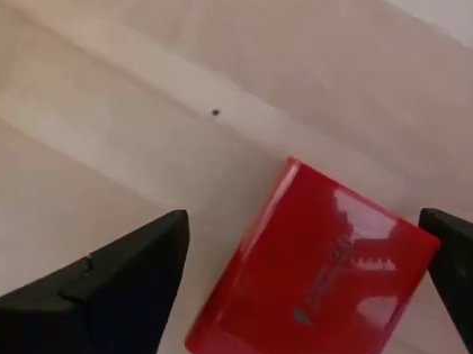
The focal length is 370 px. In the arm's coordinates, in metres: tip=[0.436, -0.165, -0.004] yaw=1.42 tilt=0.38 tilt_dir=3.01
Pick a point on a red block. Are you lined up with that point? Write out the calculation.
Red block: at (306, 303)
Spot straight below the gripper: (309, 226)
Gap right in the picture ≈ -0.003 m
Gap up in the picture ≈ -0.015 m
Picture right, in the arm's axes = (cos(yaw), sin(yaw)) = (cos(1.42), sin(1.42)) = (0.150, 0.989)
Picture up, in the arm's axes = (-sin(yaw), cos(yaw)) = (-0.989, 0.150)
Move = gap right · picture right + gap up · picture up = -0.003 · (0.150, 0.989) + (-0.015) · (-0.989, 0.150) = (0.014, -0.005) m
Goal = tip + move = (0.436, -0.165) + (0.014, -0.005) = (0.450, -0.170) m
Length of the move = √(0.014² + (-0.005)²) = 0.015 m
Lined up (within 0.02 m)? 0.015 < 0.02, so yes
